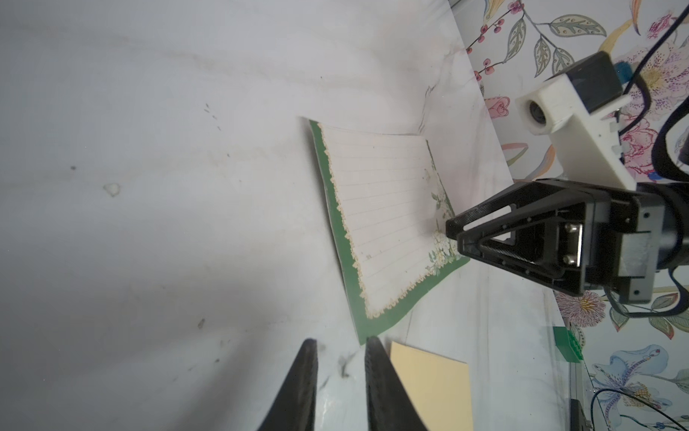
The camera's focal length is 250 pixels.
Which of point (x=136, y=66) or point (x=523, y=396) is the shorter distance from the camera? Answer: point (x=136, y=66)
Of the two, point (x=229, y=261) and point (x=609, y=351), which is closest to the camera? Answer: point (x=229, y=261)
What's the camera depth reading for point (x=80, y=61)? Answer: ~85 millimeters
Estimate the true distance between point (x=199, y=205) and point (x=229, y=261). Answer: ~24 millimeters
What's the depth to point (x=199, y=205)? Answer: ~101 millimeters
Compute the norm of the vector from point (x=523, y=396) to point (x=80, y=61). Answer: ~424 millimeters
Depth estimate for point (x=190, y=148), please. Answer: ~103 millimeters
